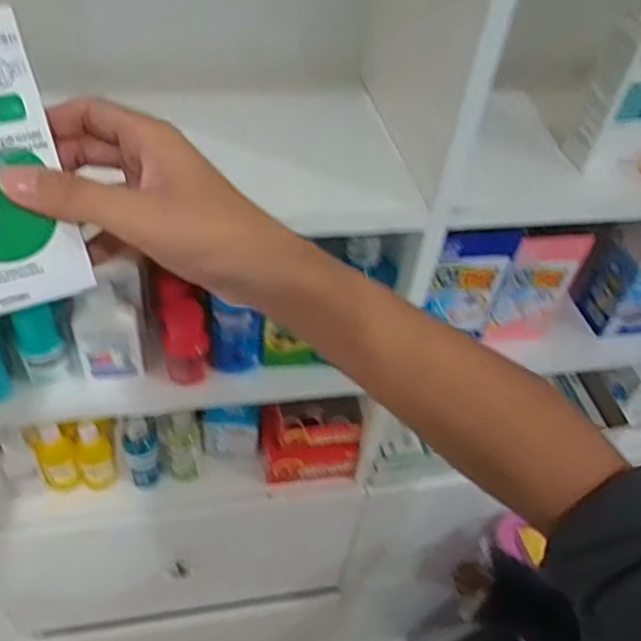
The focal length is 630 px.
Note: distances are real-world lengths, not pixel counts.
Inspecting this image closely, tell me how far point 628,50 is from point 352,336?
408 millimetres

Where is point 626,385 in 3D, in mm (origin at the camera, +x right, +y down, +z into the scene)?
(420, 92, 884)

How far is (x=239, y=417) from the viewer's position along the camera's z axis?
80.6 cm

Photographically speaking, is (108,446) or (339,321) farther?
(108,446)

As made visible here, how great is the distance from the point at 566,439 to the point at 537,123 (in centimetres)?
41.5

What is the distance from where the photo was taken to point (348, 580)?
99.6cm

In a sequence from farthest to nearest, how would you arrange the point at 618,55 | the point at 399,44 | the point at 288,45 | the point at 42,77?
1. the point at 42,77
2. the point at 288,45
3. the point at 399,44
4. the point at 618,55

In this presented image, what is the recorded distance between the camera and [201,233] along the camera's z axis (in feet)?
0.851

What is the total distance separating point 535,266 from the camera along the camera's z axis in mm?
665

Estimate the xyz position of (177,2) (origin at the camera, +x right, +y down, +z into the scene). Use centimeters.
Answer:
(-16.1, -35.5, 72.3)

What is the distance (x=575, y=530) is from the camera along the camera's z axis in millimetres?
318

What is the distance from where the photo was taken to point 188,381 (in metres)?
0.649

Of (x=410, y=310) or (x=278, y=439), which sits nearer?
(x=410, y=310)

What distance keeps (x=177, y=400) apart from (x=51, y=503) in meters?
0.252

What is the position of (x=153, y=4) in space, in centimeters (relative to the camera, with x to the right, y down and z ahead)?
(-18.9, -35.5, 72.8)

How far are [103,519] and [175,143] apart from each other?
648 millimetres

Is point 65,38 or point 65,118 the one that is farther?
point 65,38

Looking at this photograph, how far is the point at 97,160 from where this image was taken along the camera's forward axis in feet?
0.973

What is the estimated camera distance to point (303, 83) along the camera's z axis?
0.711 meters

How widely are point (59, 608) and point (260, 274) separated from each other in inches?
35.05

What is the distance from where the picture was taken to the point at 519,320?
71.8 centimetres

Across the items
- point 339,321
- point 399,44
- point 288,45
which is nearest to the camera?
point 339,321

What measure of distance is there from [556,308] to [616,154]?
18.5 centimetres
